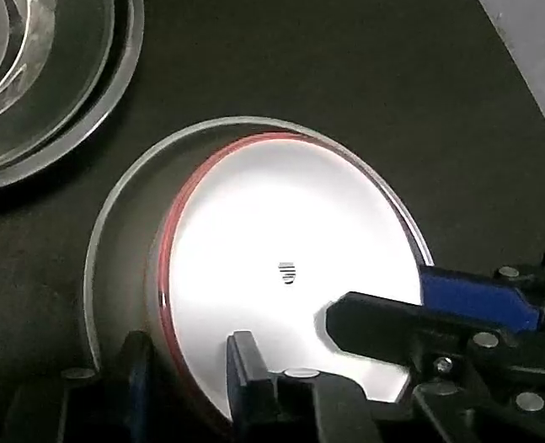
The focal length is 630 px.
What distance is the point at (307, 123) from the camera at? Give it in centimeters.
Approximately 29.3 cm.
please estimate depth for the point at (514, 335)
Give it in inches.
I'd estimate 6.4 in.
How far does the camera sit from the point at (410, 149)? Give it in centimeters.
Around 32.3 cm.
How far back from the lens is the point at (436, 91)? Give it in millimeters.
Approximately 352 mm.
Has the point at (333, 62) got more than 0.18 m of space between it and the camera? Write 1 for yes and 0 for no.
1
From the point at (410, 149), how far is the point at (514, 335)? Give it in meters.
It comes to 0.175 m.
